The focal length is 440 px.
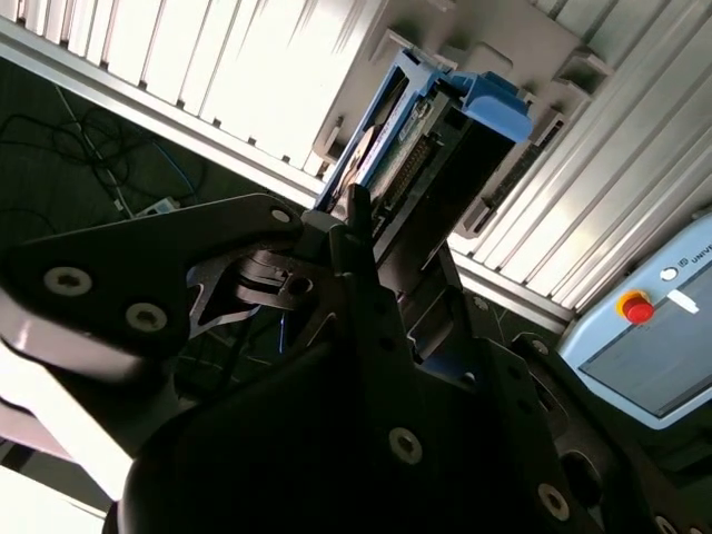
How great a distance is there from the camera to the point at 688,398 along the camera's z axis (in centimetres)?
57.9

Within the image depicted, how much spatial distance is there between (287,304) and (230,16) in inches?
15.54

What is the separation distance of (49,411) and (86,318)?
0.018 meters

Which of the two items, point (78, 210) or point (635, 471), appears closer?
point (635, 471)

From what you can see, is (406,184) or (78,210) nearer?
(406,184)

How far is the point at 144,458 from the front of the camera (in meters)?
0.058

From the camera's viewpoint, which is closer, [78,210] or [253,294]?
[253,294]

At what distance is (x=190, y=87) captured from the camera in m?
0.441

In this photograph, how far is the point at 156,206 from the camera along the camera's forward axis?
1.404 meters

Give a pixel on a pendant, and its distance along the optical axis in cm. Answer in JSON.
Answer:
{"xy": [658, 344], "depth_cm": 53.4}

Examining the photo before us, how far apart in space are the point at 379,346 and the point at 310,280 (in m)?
0.036

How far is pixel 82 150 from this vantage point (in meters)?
1.336

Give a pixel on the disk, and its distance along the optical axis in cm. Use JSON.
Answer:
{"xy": [474, 105], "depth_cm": 11.3}

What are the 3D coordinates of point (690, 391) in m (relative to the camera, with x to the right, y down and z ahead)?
(0.442, 0.166, 0.573)

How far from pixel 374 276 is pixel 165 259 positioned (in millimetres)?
48

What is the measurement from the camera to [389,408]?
0.072 meters

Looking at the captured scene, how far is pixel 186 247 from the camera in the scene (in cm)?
8.7

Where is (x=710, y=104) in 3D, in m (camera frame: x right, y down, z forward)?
(0.351, -0.159, 0.430)

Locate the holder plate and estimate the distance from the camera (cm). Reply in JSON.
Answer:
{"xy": [534, 45], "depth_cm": 40.4}

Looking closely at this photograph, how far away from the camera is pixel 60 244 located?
7.4 centimetres
